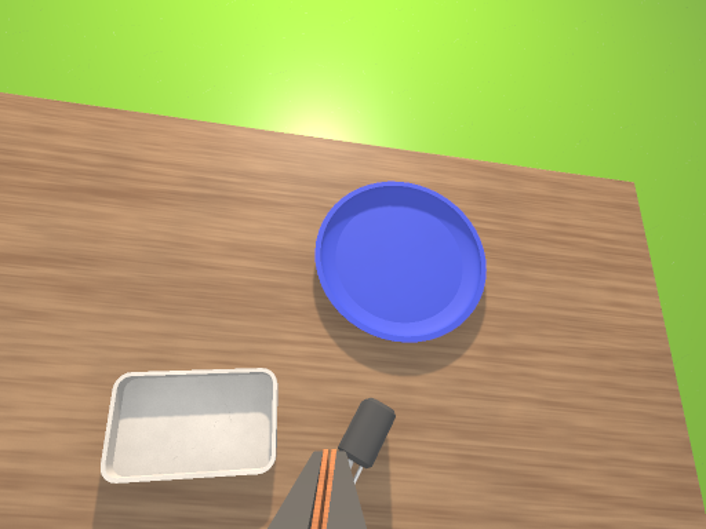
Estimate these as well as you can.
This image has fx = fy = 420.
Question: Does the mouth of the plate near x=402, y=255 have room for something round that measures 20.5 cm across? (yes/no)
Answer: no

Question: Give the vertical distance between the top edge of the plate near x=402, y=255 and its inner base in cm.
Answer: 0.9

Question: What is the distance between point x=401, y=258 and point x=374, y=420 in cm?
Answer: 14.1

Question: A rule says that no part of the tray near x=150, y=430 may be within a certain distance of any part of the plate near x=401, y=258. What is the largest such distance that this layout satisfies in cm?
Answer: 6.7

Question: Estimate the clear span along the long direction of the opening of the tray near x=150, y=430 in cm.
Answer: 10.4

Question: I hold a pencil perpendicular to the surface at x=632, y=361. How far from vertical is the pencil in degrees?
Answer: 0

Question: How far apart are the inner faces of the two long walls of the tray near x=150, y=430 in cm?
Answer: 6.3

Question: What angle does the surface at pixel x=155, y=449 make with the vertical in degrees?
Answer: 90

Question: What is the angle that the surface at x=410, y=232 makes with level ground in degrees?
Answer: 0

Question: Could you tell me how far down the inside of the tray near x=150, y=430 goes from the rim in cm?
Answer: 1.3

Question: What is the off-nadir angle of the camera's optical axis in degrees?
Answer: 23

